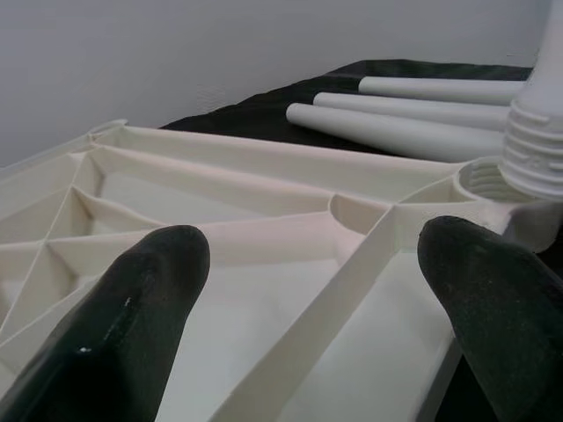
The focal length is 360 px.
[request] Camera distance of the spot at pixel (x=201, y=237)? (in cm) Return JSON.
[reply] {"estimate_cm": 10.0}
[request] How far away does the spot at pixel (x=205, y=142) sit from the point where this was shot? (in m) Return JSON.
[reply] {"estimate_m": 0.333}
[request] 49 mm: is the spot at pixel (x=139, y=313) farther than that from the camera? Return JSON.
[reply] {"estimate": true}
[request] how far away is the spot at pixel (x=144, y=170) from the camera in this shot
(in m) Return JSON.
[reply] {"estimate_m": 0.347}
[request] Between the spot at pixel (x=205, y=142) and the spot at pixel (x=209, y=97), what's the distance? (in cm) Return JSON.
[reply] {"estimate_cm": 27.8}
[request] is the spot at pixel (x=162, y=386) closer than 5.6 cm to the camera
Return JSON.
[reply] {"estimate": false}
